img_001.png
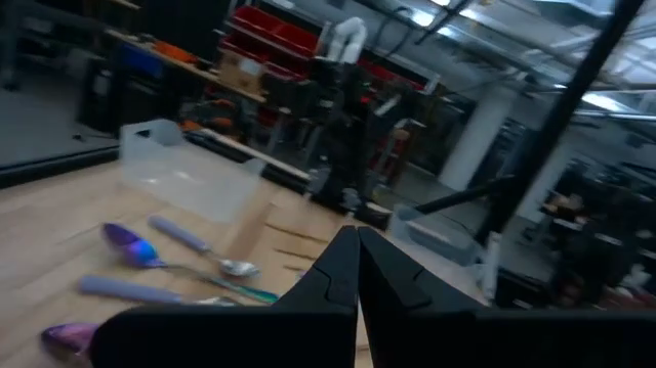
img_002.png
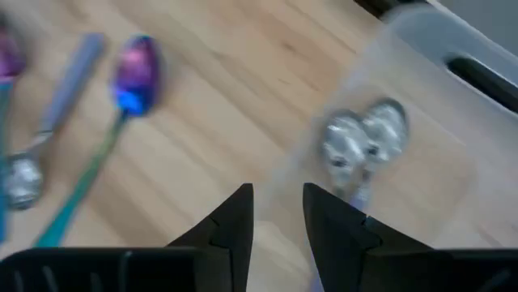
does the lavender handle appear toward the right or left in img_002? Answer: Left
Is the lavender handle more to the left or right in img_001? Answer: Left
